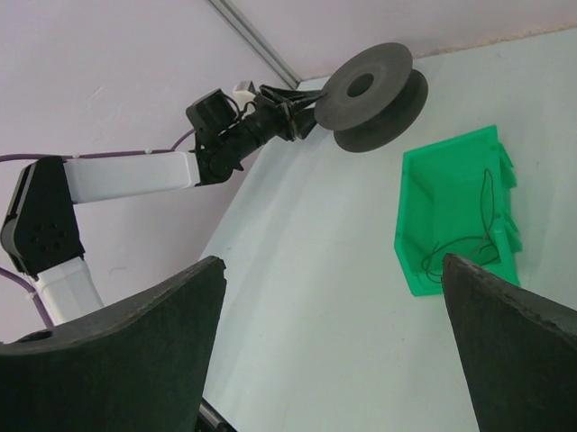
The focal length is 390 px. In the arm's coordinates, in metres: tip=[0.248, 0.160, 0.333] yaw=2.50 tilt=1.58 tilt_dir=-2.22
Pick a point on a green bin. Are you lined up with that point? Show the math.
Green bin: pixel (453, 213)
Where the gripper would land if it went straight down: (541, 420)
Gap right in the image: about -0.027 m
Gap up in the image: about 0.248 m
Image right, in the arm's axes = (cos(yaw), sin(yaw)) = (cos(2.50), sin(2.50)) = (-0.801, 0.598)
Image up, in the arm's axes = (-sin(yaw), cos(yaw)) = (-0.598, -0.801)
Move = gap right * image right + gap up * image up = -0.027 * (-0.801, 0.598) + 0.248 * (-0.598, -0.801) = (-0.127, -0.215) m
New position = tip + move = (0.248, 0.160) + (-0.127, -0.215) = (0.121, -0.055) m
Distance to move = sqrt((-0.127)^2 + (-0.215)^2) = 0.250 m
Lined up (within 0.02 m)? 0.250 >= 0.02, so no
